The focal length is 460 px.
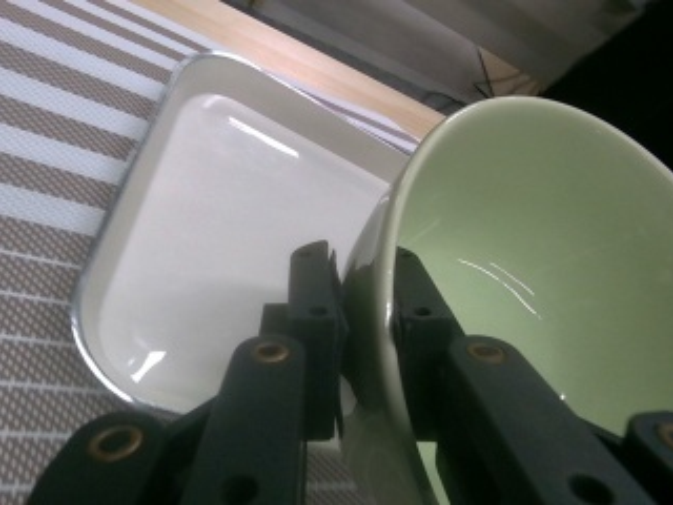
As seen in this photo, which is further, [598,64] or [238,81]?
[598,64]

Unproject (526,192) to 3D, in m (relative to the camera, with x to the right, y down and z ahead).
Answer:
(0.069, -0.022, 0.171)

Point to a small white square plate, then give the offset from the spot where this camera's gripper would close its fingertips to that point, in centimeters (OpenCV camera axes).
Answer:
(209, 230), offset (-5.2, -1.6, 6.2)

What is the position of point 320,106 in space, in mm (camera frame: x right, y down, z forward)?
(-8, -73, 227)

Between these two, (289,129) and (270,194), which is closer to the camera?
(270,194)

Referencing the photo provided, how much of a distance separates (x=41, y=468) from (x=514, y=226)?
17.3cm

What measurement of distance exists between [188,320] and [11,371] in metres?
0.053

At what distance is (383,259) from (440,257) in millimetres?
102

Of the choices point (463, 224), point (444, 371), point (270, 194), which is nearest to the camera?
point (444, 371)

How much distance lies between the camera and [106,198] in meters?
0.157

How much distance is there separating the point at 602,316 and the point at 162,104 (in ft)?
0.630

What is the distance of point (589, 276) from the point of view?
178 mm

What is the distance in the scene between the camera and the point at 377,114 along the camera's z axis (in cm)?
30.5

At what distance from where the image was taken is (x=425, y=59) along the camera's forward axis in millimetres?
1794

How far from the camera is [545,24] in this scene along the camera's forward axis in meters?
1.537

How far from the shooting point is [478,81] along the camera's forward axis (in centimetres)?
195.1

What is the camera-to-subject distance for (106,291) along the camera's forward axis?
143mm

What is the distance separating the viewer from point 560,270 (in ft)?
0.597
